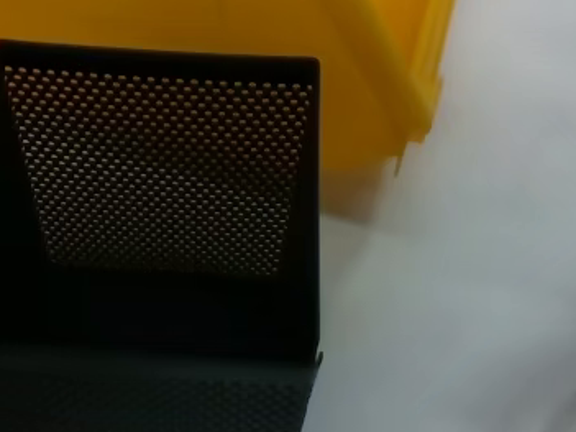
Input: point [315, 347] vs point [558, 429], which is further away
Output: point [558, 429]
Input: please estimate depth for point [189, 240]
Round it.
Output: 29 cm
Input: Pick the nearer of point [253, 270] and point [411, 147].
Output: point [253, 270]
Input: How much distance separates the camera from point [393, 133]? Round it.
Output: 29 cm
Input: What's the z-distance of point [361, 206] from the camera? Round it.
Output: 33 cm
